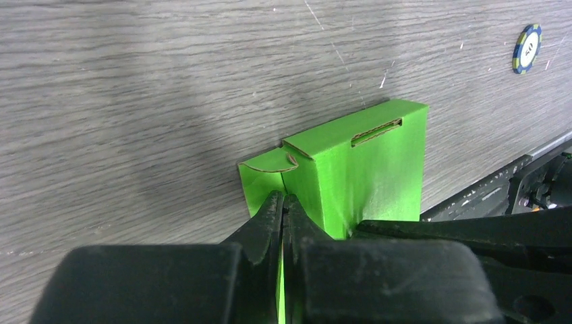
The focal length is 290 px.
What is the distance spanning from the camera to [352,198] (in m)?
0.15

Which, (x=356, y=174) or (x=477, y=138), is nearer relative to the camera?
(x=356, y=174)

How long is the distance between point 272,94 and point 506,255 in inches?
4.50

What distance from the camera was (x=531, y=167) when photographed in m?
0.33

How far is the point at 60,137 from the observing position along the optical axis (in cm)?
9.6

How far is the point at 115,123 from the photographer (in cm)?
10.4

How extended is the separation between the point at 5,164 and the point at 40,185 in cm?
1.1

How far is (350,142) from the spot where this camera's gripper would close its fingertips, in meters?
0.04

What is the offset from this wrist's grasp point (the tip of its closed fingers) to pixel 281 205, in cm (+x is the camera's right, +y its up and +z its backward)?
(0.1, 0.1, 3.0)

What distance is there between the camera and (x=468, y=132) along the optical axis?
0.793 ft

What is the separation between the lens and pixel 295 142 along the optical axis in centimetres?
13.9

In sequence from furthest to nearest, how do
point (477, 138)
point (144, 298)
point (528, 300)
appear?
point (477, 138)
point (528, 300)
point (144, 298)

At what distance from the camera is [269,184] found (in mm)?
139

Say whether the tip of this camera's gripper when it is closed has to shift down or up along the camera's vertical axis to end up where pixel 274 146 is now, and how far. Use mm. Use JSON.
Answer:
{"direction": "up", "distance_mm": 26}

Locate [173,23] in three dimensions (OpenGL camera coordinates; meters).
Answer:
(-0.040, 0.050, -0.104)

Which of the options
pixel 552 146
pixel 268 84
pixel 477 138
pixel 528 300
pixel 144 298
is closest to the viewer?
pixel 144 298

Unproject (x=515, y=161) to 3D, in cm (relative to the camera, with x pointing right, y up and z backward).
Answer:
(25.5, 0.3, -32.1)

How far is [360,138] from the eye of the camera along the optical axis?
142 millimetres

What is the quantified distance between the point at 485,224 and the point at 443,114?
0.12 meters

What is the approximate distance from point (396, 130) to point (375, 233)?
2.13 inches

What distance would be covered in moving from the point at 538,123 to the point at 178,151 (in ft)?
1.25

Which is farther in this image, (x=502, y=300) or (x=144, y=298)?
(x=502, y=300)

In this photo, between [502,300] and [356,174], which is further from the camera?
[356,174]

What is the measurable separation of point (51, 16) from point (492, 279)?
0.545ft

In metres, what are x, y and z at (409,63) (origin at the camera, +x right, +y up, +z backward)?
(0.075, 0.061, -0.176)

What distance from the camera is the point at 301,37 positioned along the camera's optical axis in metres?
0.13

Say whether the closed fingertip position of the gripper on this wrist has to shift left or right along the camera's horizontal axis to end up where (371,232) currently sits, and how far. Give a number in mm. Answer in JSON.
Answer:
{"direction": "right", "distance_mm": 47}
